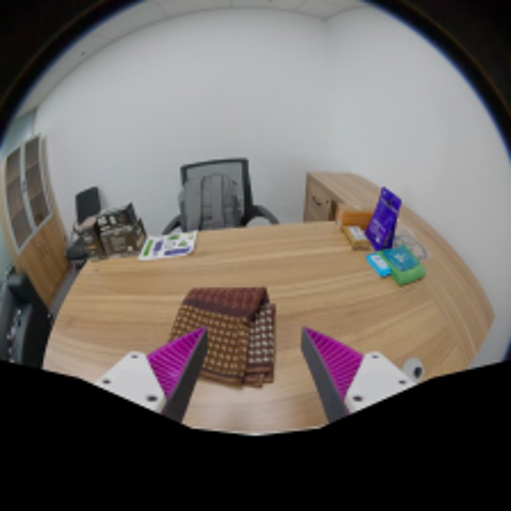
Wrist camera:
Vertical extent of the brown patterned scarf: 3 inches
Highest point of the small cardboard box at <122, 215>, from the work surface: 7 inches
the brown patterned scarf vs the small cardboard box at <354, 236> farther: The small cardboard box
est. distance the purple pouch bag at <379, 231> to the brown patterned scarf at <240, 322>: 20 inches
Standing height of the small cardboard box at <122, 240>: 4 inches
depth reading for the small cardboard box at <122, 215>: 20 inches
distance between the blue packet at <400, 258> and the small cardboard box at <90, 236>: 40 inches
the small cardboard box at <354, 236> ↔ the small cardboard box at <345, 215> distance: 4 inches
